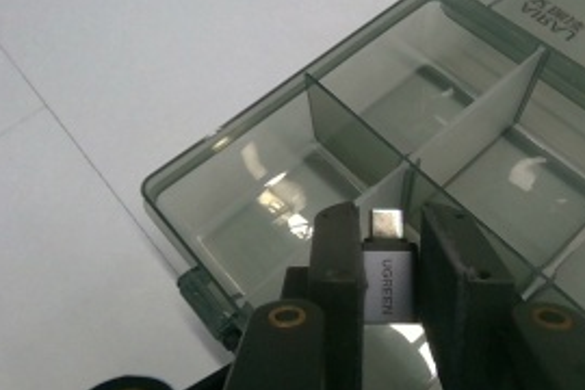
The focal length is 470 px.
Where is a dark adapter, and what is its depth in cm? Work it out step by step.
Position in the image: (388, 254)
Edges: (390, 211), (390, 321)
Size in pixels = 321 - 211 = 110 px
True size ~ 2.3 cm
Depth = focal length * true size / size in pixels = 470 * 2.3 / 110 = 9.8 cm
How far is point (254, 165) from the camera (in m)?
0.169
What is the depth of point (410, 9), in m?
0.171
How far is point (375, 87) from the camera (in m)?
0.193
